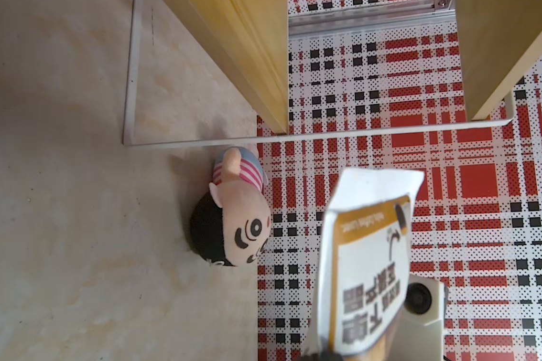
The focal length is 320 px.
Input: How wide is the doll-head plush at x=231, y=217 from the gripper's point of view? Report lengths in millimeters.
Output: Just about 94 millimeters.
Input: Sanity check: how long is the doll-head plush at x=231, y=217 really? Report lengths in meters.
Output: It comes to about 0.16 meters.
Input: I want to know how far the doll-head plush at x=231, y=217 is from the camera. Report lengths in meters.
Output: About 0.40 meters.
